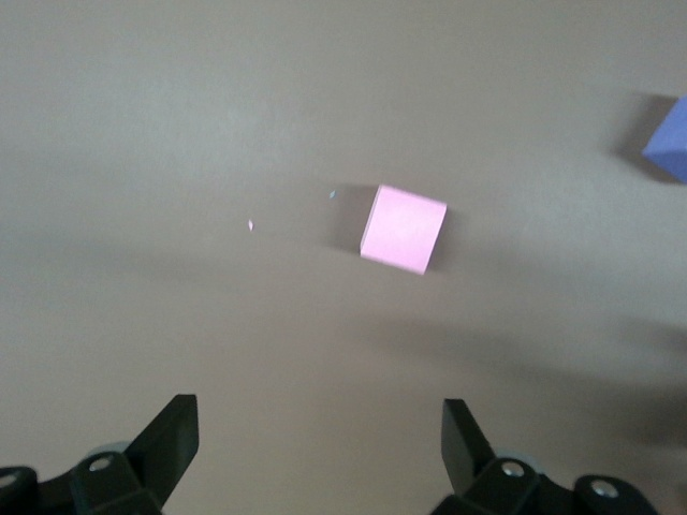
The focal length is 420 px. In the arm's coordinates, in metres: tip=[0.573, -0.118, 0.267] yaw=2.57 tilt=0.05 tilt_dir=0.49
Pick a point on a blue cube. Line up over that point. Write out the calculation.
Blue cube: at (667, 149)
Going straight down, the gripper lands at: (344, 286)
Gap right in the picture ≈ 0.294 m
Gap up in the picture ≈ 0.129 m
Picture right, in the arm's axes = (cos(yaw), sin(yaw)) = (cos(2.57), sin(2.57)) = (-0.841, 0.541)
Picture up, in the arm's axes = (-sin(yaw), cos(yaw)) = (-0.541, -0.841)
Move = gap right × picture right + gap up × picture up = 0.294 × (-0.841, 0.541) + 0.129 × (-0.541, -0.841) = (-0.317, 0.051) m
New position = tip + move = (0.573, -0.118) + (-0.317, 0.051) = (0.256, -0.067) m
Distance to move = √((-0.317)² + 0.051²) = 0.321 m
Lined up to begin with (within 0.02 m)? 0.321 ≥ 0.02, so no
